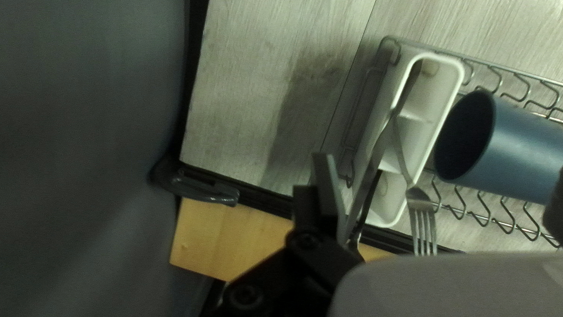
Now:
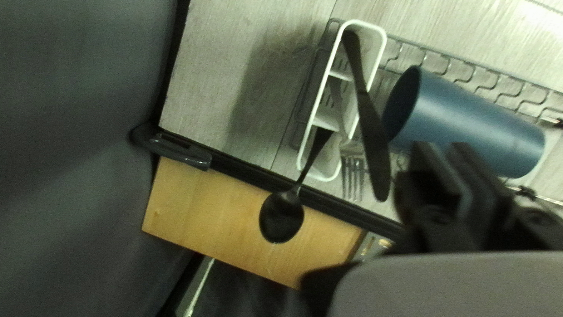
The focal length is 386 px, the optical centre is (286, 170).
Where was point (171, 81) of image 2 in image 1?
[190, 114]
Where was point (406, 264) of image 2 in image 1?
on the gripper
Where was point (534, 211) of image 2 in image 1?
on the gripper
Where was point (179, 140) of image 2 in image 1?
[203, 175]
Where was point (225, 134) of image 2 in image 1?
[252, 166]
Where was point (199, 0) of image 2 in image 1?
[215, 25]
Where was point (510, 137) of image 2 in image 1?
out of view
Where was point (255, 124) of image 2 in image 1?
[284, 154]
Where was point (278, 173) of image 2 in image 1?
hidden
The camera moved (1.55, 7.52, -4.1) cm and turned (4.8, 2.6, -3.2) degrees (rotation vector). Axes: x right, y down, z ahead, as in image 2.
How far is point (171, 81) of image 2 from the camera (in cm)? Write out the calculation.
Match in image 1: (190, 114)
Lens distortion: small
With the camera's turn undone = (190, 114) rotated by (-4.8, -2.6, 3.2) degrees = (175, 140)
Shift in y = 140 - 81 = 59 px
Pixels from centre = 140 - 170 = -30 px
Depth = (focal length × move down - pixels from centre × move ahead) / shift = (386 × 7.52 - (-30) × (-4.1)) / 59 = (2902.72 - 123) / 59 = 2779.72 / 59 = 47.1 cm
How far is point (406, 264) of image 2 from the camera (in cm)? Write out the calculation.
Match in image 1: it moves with the camera, so can't triangulate
Estimated depth ≈ 7.9 cm
